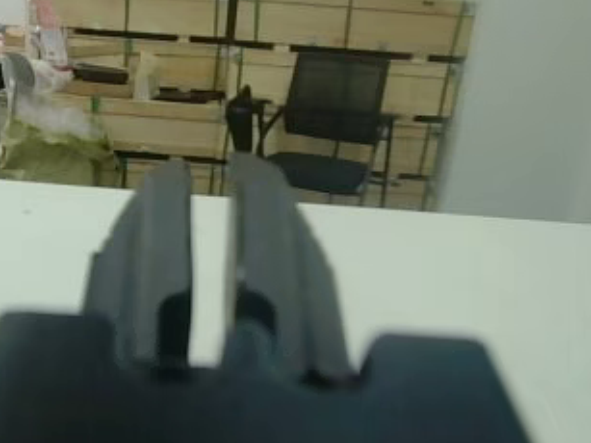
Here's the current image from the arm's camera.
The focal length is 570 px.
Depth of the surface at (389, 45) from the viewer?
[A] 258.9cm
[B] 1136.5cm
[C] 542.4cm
[A]
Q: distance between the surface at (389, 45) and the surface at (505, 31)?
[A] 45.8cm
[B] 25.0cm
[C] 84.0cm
[A]
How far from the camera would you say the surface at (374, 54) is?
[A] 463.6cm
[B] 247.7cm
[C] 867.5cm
[B]
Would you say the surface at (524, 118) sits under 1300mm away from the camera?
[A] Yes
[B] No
[B]
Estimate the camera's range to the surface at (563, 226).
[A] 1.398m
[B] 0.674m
[B]
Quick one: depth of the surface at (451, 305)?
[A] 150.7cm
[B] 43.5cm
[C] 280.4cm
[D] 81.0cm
[B]
